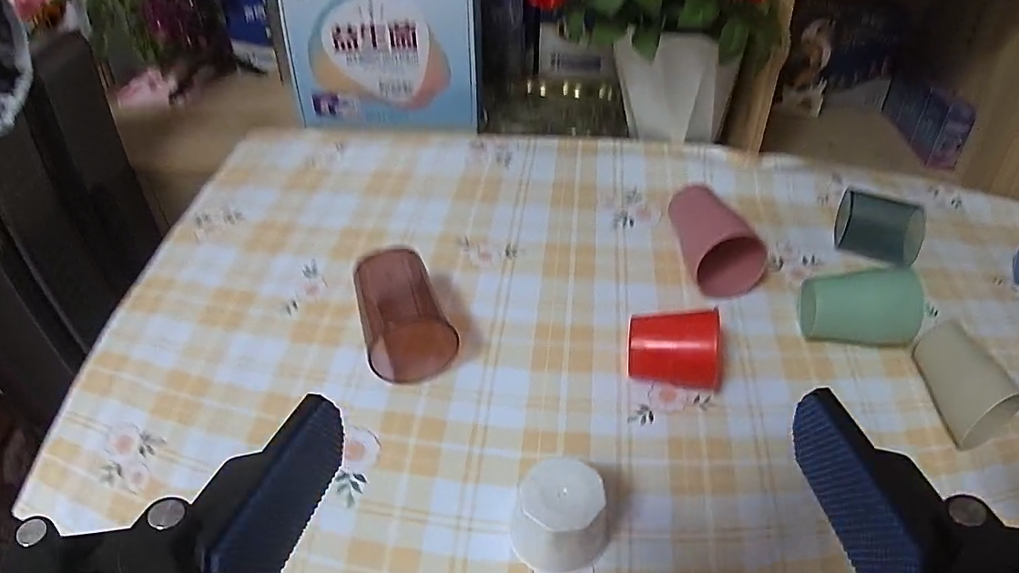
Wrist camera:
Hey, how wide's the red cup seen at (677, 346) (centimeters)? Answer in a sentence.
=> A gripper closing on the red cup seen at (677, 346) needs an opening of about 6.6 cm.
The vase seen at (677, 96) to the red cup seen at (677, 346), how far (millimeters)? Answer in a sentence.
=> The actual distance between the vase seen at (677, 96) and the red cup seen at (677, 346) is close to 351 mm.
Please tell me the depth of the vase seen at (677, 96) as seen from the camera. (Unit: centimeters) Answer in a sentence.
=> Relative to the camera, the vase seen at (677, 96) sits at a depth of 64.1 cm.
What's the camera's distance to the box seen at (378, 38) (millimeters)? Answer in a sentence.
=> Measured from the camera, the box seen at (378, 38) is 681 mm away.
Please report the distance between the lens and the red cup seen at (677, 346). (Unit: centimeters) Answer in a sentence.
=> In this image, the depth of the red cup seen at (677, 346) is roughly 39.4 cm.
